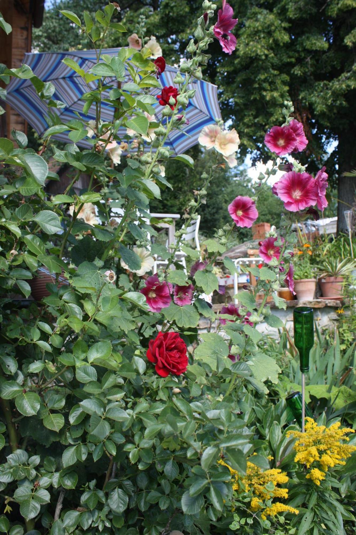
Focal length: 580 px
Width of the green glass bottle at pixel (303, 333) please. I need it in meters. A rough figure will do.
0.08 m
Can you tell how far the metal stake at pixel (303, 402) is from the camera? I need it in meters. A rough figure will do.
2.39 m
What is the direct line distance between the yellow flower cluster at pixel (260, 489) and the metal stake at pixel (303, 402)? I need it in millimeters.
461 mm
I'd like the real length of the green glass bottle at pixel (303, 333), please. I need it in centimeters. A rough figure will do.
28 cm
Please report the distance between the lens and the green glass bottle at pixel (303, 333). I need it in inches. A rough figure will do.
97 in
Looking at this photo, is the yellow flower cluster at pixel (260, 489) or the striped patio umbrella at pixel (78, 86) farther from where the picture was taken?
the striped patio umbrella
